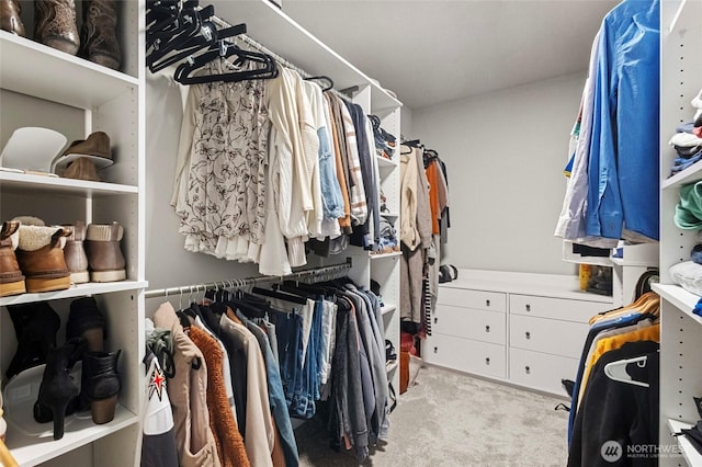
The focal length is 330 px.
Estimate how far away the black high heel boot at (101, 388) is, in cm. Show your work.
Opposite edges: (99, 352), (103, 424)
True size: about 18.6 cm
Apparent size = sqrt((103 - 99)^2 + (424 - 352)^2) = 72 px
Distance from the camera = focal length * true size / apparent size = 330 * 18.6 / 72 = 85.3 cm
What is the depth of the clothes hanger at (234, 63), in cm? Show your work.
Opposite edges: (174, 72), (278, 65)
True size: about 37.9 cm
Apparent size = sqrt((278 - 174)^2 + (72 - 65)^2) = 104 px
Distance from the camera = focal length * true size / apparent size = 330 * 37.9 / 104 = 120.3 cm
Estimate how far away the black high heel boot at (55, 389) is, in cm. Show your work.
Opposite edges: (80, 339), (53, 439)
True size: about 24.2 cm
Apparent size = sqrt((80 - 53)^2 + (439 - 339)^2) = 104 px
Distance from the camera = focal length * true size / apparent size = 330 * 24.2 / 104 = 76.8 cm
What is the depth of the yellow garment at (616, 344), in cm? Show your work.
Opposite edges: (579, 390), (659, 324)
True size: about 31.7 cm
Apparent size = sqrt((659 - 579)^2 + (390 - 324)^2) = 104 px
Distance from the camera = focal length * true size / apparent size = 330 * 31.7 / 104 = 100.6 cm
